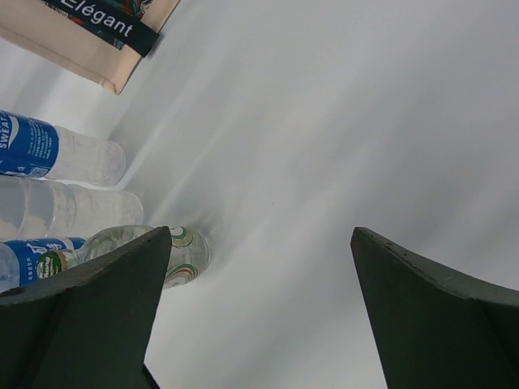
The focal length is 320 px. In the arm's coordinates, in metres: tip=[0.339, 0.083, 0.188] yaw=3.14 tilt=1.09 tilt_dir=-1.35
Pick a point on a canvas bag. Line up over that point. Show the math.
Canvas bag: pixel (33, 26)
Spot straight below the gripper: (332, 238)
Gap right in the picture ≈ -0.306 m
Gap up in the picture ≈ 0.242 m
Picture right, in the arm's axes = (cos(yaw), sin(yaw)) = (cos(3.14), sin(3.14)) = (-1.000, 0.002)
Picture up, in the arm's axes = (-sin(yaw), cos(yaw)) = (-0.002, -1.000)
Move = gap right × picture right + gap up × picture up = -0.306 × (-1.000, 0.002) + 0.242 × (-0.002, -1.000) = (0.306, -0.243) m
Target = tip + move = (0.339, 0.083) + (0.306, -0.243) = (0.645, -0.160) m
Distance to move = √(0.306² + (-0.243)²) = 0.391 m
Lined up before moving (within 0.02 m)? 0.391 ≥ 0.02, so no
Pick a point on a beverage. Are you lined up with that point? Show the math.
Beverage: pixel (190, 257)
Spot straight below the gripper: (332, 238)
Gap right in the picture ≈ -0.137 m
Gap up in the picture ≈ -0.017 m
Picture right, in the arm's axes = (cos(yaw), sin(yaw)) = (cos(3.14), sin(3.14)) = (-1.000, 0.002)
Picture up, in the arm's axes = (-sin(yaw), cos(yaw)) = (-0.002, -1.000)
Move = gap right × picture right + gap up × picture up = -0.137 × (-1.000, 0.002) + (-0.017) × (-0.002, -1.000) = (0.137, 0.017) m
Target = tip + move = (0.339, 0.083) + (0.137, 0.017) = (0.476, 0.100) m
Distance to move = √(0.137² + 0.017²) = 0.138 m
Lined up (within 0.02 m)? 0.138 ≥ 0.02, so no
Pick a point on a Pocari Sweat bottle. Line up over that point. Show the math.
Pocari Sweat bottle: pixel (38, 149)
Spot straight below the gripper: (332, 238)
Gap right in the picture ≈ -0.283 m
Gap up in the picture ≈ 0.095 m
Picture right, in the arm's axes = (cos(yaw), sin(yaw)) = (cos(3.14), sin(3.14)) = (-1.000, 0.002)
Picture up, in the arm's axes = (-sin(yaw), cos(yaw)) = (-0.002, -1.000)
Move = gap right × picture right + gap up × picture up = -0.283 × (-1.000, 0.002) + 0.095 × (-0.002, -1.000) = (0.283, -0.096) m
Target = tip + move = (0.339, 0.083) + (0.283, -0.096) = (0.622, -0.013) m
Distance to move = √(0.283² + (-0.096)²) = 0.299 m
Lined up before moving (within 0.02 m)? 0.299 ≥ 0.02, so no
